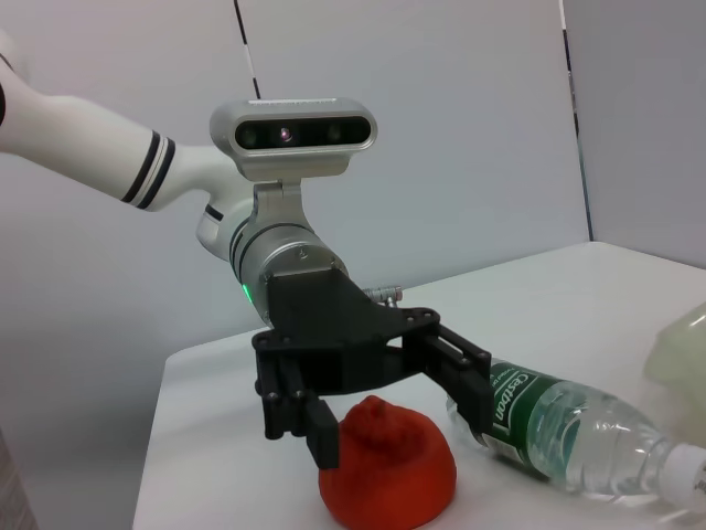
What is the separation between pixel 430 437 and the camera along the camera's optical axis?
42.0 cm

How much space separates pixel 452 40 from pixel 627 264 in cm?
35.3

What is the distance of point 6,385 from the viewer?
822mm

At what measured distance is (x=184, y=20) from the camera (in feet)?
2.606

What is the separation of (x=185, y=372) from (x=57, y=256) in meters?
0.213

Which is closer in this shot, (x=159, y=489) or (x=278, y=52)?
(x=159, y=489)

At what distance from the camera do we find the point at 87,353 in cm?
83.1

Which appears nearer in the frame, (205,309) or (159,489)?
(159,489)

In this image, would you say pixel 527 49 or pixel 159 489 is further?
pixel 527 49

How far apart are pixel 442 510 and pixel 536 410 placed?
0.282ft

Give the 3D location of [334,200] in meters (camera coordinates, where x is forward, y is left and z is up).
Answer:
(0.884, 0.034, 0.088)

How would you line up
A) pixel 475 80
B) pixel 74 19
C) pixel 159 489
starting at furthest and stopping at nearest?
pixel 475 80 → pixel 74 19 → pixel 159 489

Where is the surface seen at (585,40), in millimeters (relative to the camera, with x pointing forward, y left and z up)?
(841, -280, 283)

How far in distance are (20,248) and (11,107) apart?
378 mm

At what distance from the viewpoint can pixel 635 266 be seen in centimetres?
79.6

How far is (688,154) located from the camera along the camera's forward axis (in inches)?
28.27

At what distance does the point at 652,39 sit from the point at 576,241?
0.302 m

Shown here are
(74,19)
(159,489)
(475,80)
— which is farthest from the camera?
(475,80)

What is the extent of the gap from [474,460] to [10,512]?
64.1 cm

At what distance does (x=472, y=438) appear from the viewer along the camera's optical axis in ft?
1.568

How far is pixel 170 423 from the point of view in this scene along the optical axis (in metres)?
0.631

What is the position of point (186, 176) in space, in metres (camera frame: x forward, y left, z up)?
(0.536, 0.139, 0.073)

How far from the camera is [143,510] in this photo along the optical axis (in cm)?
49.3
